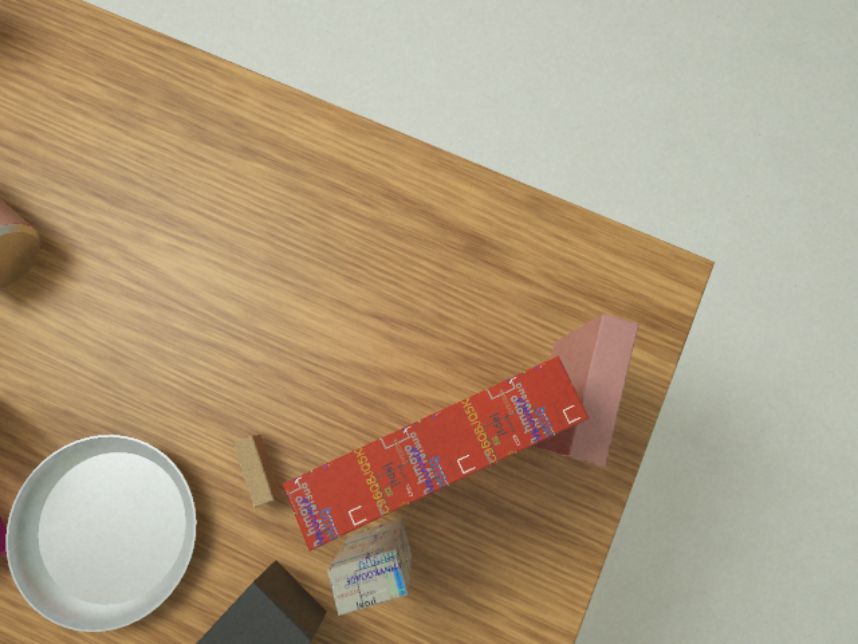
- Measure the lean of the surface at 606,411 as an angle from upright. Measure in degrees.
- 90°.
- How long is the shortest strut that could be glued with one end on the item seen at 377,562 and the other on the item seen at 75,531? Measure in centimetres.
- 11.2 centimeters.
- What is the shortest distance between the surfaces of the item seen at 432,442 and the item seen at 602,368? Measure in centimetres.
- 1.1 centimeters.
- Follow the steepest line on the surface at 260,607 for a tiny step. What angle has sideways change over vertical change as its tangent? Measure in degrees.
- 90°.
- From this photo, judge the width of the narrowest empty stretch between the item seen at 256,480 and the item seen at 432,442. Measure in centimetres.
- 5.4 centimeters.
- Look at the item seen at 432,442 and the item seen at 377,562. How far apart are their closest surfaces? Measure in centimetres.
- 2.6 centimeters.
